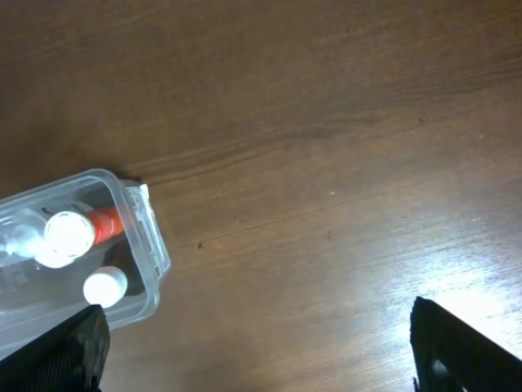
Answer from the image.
Input: Is it a move to the right to line the TCP up with the white cap at [107, 282]?
1) No
2) Yes
Output: 1
